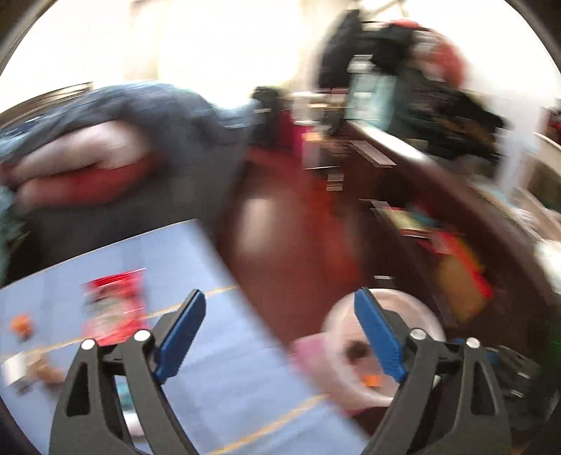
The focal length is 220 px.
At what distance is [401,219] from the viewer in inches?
28.02

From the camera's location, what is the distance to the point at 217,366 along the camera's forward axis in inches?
6.42

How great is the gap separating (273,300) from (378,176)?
2.179 ft

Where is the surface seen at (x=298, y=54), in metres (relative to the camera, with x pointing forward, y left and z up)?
(2.002, -0.213, 2.234)

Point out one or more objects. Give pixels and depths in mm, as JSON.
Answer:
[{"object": "red wrapper", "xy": [116, 308], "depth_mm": 171}, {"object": "bin", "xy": [421, 310], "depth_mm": 328}]

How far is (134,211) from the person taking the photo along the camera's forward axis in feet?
1.146

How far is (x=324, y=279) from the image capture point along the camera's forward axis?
952 millimetres

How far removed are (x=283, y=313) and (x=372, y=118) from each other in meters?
0.910

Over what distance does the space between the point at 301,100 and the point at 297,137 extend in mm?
507

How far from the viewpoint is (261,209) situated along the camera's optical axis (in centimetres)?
135.1

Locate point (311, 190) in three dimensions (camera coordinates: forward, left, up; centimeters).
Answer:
(165.8, -23.5, 33.2)

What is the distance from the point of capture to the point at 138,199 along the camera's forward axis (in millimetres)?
351

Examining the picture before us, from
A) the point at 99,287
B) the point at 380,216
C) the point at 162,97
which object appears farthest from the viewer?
the point at 380,216

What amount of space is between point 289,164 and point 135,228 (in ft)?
6.150

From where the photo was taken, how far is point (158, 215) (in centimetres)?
38.3

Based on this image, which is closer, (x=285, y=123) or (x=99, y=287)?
(x=99, y=287)

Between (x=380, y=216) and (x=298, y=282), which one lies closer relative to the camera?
(x=380, y=216)

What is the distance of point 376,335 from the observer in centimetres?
8.2
